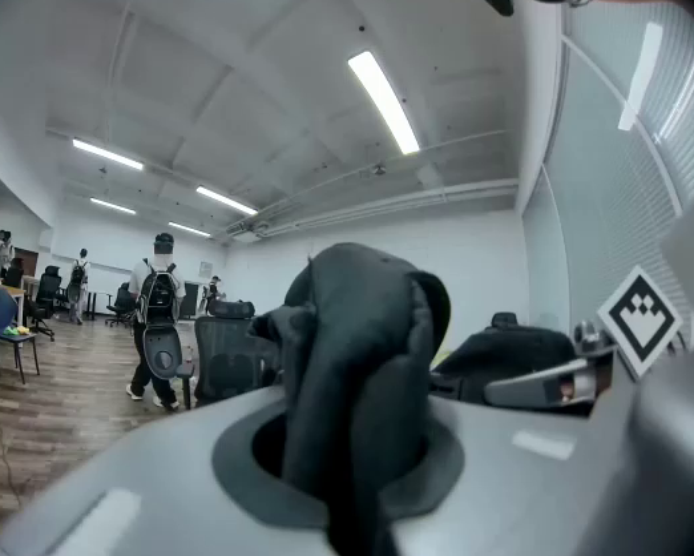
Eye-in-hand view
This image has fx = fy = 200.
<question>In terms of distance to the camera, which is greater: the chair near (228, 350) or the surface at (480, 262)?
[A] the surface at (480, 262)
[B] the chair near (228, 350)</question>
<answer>A</answer>
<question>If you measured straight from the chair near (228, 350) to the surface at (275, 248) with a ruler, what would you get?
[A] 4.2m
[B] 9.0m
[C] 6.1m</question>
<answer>A</answer>
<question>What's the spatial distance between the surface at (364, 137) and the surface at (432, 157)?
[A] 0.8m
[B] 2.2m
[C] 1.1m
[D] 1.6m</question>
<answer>C</answer>
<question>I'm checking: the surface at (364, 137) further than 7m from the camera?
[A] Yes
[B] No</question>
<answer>B</answer>
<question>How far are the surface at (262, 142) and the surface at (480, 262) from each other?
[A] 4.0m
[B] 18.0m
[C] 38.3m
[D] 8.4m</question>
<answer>A</answer>
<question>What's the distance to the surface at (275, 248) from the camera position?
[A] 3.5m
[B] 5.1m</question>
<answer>B</answer>
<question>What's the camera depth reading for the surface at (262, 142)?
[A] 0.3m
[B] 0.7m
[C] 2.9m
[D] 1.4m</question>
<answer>C</answer>
